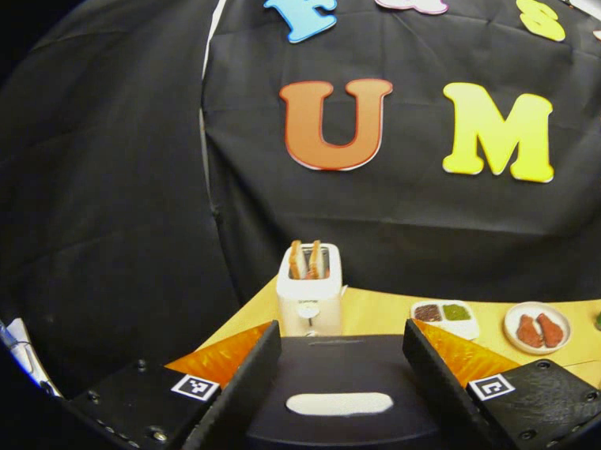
1. How far does the surface at (395, 82) lie from the point of view of this shot?
56.2cm.
2. How far into the scene is the surface at (268, 224), counting from the camera?
83.1cm.
3. How much more remote from the camera is the surface at (299, 112) than the surface at (473, 128)?
16.6cm.
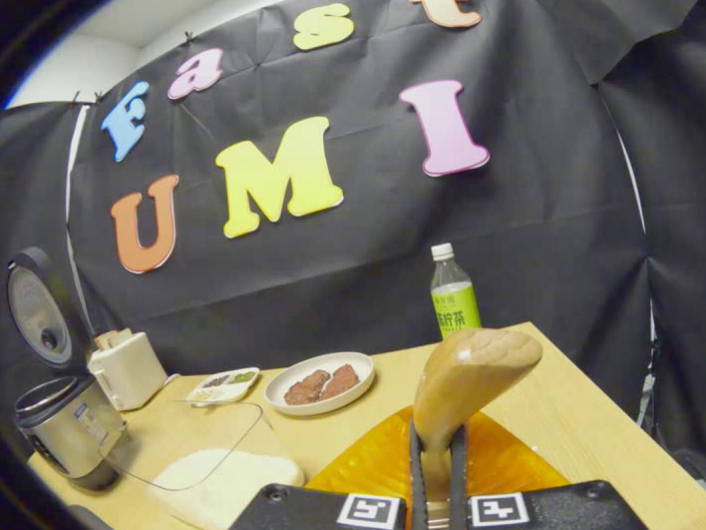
4. How far does the surface at (605, 287) lie from the point of view of this shot?
61.4cm.
5. How far into the scene is the surface at (332, 274), counting from the camera?
79.1cm.
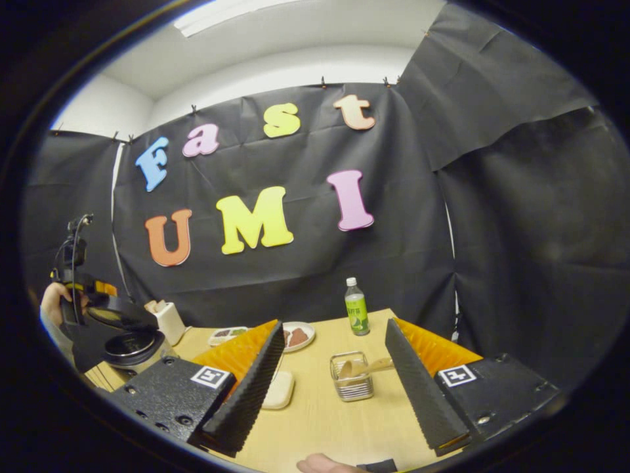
6. How far does the surface at (395, 156) lie from the point of view of this shot?
91.9cm.
7. How far into the scene is the surface at (193, 332), counting from the camera?
76.3cm.
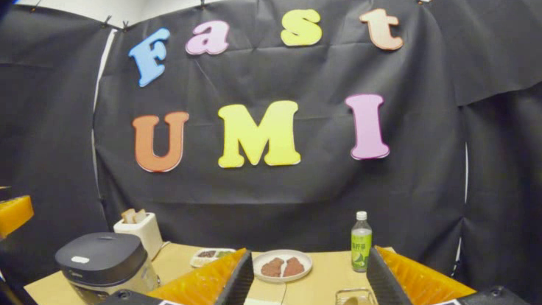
8. How far does the surface at (231, 147) lie from the point of view of this shot?
102.6cm.
9. How far into the scene is the surface at (263, 90), counting from the camera?
101.9cm.
